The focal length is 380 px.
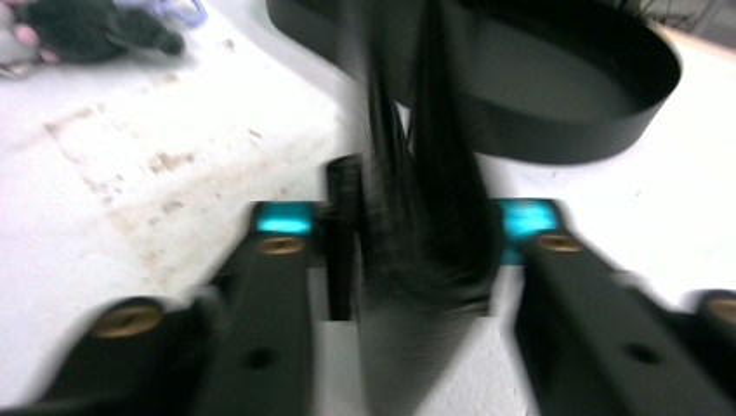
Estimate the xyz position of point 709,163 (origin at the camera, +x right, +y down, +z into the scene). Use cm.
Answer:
(18.2, -2.3, 19.9)

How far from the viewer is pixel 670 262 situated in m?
0.160

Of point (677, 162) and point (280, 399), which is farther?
point (677, 162)

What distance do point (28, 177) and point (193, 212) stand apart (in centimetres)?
8.6

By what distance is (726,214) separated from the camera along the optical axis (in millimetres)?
178

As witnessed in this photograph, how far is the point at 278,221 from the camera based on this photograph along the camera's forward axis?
8.7 centimetres

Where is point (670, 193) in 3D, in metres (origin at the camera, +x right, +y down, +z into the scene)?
(0.150, -0.007, 0.185)

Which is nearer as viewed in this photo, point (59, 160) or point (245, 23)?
point (59, 160)

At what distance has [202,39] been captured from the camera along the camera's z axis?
265mm

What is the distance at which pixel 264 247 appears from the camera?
0.252 ft

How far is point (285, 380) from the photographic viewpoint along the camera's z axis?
4.7 cm

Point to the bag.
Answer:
(426, 174)

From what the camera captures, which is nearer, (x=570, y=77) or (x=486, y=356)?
(x=486, y=356)

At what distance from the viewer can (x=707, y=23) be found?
1.276 m

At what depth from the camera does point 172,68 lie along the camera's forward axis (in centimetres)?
24.2

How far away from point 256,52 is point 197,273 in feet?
0.550

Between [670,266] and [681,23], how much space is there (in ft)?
6.433

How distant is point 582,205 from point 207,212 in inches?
6.89
